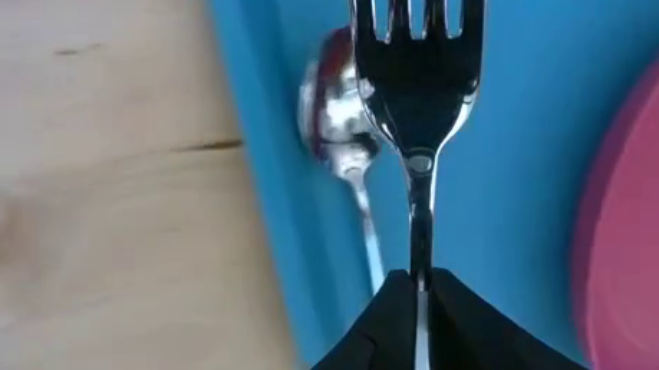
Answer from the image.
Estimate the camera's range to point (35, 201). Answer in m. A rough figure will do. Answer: 0.16 m
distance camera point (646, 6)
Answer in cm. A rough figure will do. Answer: 21 cm
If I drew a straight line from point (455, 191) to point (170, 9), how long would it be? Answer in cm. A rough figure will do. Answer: 13 cm
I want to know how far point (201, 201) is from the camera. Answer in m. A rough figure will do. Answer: 0.18 m
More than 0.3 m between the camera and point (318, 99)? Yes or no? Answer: no
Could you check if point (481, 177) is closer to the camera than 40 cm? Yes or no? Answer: yes
